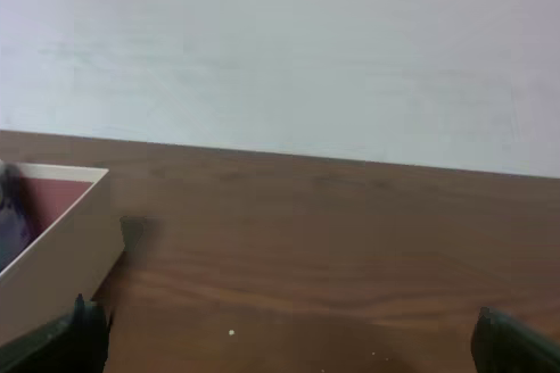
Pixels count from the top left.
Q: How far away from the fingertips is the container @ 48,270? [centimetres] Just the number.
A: 23.7
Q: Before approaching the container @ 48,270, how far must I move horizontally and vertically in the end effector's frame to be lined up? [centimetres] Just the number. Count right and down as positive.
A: [-17.1, 8.2]
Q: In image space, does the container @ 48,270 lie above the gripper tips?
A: yes
